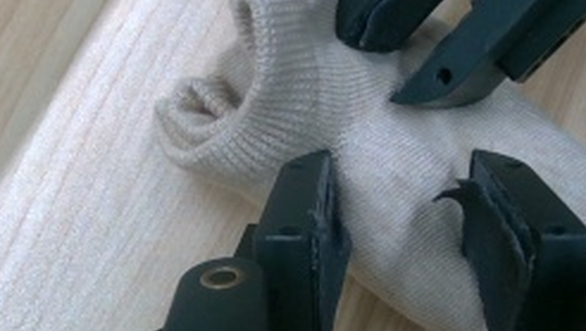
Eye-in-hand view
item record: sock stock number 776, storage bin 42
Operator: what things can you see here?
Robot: a sock, black gripper fingers, a wood-grain surface
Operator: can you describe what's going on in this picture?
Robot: a pale, ribbed-cuff sock is lying on a light surface with wood grain. black gripper fingers come in from the top and bottom of the view around it, and one of the lower ones has a torn-looking edge.
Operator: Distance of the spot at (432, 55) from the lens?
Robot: 94 millimeters.
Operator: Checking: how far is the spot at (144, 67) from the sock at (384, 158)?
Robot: 73 millimeters.
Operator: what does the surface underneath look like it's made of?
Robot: light wood or wood-look material
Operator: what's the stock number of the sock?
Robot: the sock's stock number is 776.
